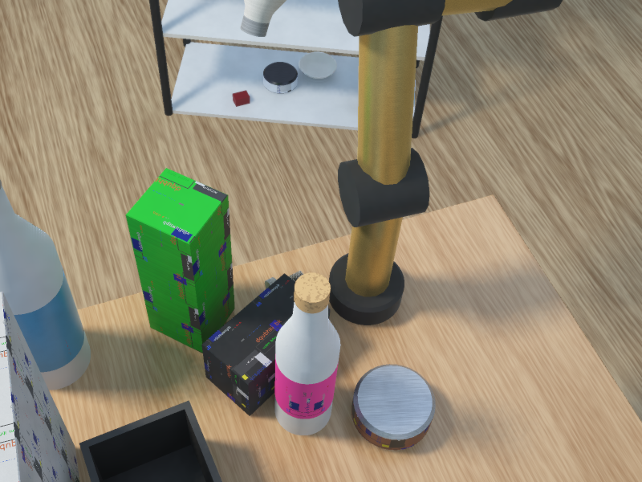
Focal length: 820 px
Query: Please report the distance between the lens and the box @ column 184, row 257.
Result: about 76 cm
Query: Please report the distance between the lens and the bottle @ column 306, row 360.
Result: about 73 cm
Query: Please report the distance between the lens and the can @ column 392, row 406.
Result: about 84 cm
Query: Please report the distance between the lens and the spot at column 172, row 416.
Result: about 77 cm
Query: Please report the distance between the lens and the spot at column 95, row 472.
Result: about 73 cm
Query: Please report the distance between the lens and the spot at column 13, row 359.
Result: about 59 cm
